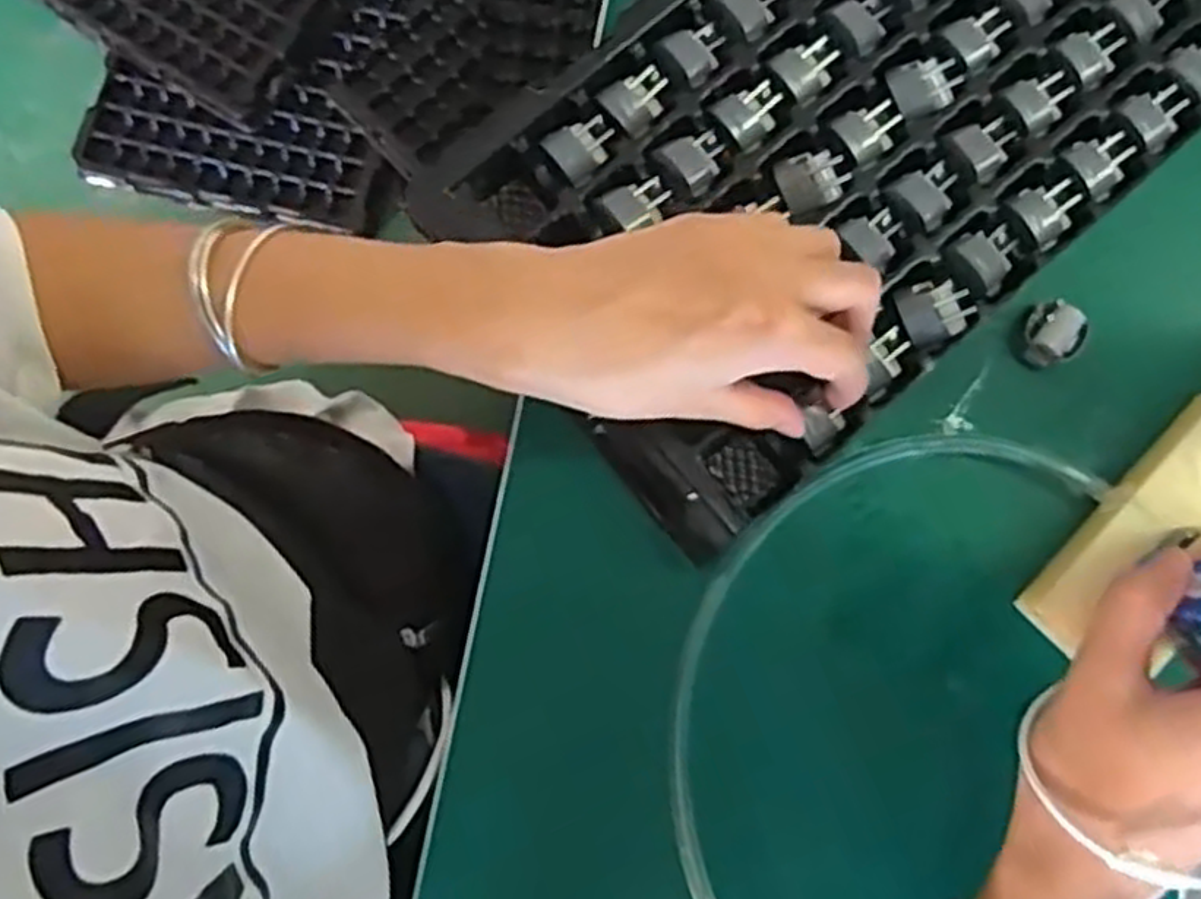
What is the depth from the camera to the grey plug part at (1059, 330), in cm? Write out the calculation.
Edges: (1054, 300), (1054, 366)
Physical size across the view ≈ 2.7 cm
Size in pixels = 366 - 300 = 66 px
Focal length ≈ 990 px
Distance from the camera = focal length * physical size / size in pixels = 990 * 2.7 / 66 = 40.5 cm
